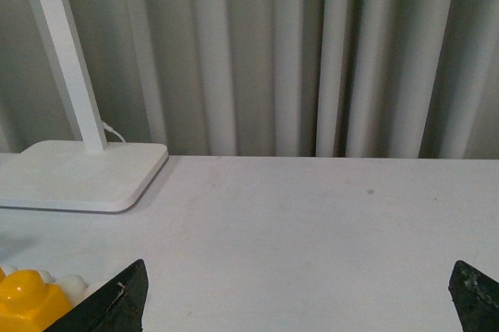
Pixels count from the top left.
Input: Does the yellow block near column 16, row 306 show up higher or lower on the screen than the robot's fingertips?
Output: lower
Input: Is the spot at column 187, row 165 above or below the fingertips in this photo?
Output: above
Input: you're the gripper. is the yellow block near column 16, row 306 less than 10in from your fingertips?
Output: yes
